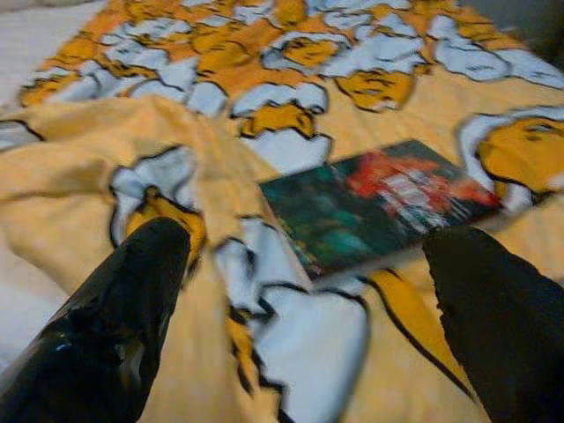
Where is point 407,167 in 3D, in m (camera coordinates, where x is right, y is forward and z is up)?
(0.130, 0.363, 0.044)

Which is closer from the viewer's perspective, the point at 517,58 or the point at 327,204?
the point at 327,204

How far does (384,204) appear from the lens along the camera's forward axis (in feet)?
1.071

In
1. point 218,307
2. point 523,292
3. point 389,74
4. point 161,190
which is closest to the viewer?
point 523,292

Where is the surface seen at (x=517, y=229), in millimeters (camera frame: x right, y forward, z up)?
(207, 309, -16)

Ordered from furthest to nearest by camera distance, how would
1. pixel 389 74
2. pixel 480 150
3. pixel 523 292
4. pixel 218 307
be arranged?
pixel 389 74, pixel 480 150, pixel 218 307, pixel 523 292

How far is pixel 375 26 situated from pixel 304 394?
67.8 centimetres

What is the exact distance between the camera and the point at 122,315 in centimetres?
6.4

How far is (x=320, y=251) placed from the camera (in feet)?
0.952

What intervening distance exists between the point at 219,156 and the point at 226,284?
0.471 feet

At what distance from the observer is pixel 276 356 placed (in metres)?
0.230

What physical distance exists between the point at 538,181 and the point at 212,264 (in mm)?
317

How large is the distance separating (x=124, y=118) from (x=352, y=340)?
0.372m

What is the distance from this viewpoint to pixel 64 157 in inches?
12.37

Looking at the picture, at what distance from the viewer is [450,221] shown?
308 mm

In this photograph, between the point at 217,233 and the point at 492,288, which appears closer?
the point at 492,288

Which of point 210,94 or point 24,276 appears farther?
point 210,94

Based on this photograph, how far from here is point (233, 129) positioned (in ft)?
1.455

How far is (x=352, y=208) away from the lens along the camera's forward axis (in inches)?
12.81

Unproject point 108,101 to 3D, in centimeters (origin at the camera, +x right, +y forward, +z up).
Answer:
(-21.2, 44.1, 13.5)

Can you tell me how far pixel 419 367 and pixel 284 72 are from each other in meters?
0.472

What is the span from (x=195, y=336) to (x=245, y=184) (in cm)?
15.0

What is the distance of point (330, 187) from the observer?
0.350 metres
